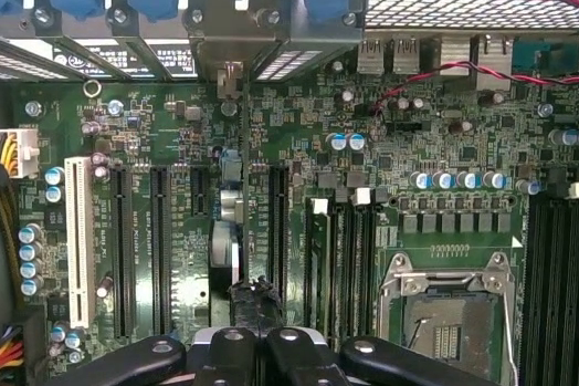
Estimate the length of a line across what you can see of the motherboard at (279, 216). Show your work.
Physical size ≈ 27.4 cm
Edges: (20, 208), (528, 224)
Size in the image = √((528 - 20)² + (224 - 208)²) = 508 px
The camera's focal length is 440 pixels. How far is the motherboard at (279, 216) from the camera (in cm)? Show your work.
Distance = focal length · physical size / size in the image = 440 · 27.4 / 508 = 23.7 cm
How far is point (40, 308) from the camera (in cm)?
22.3
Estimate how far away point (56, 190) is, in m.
0.218
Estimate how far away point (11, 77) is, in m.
0.203
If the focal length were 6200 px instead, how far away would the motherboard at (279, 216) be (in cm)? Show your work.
Distance = focal length · physical size / size in the image = 6200 · 27.4 / 508 = 334.4 cm
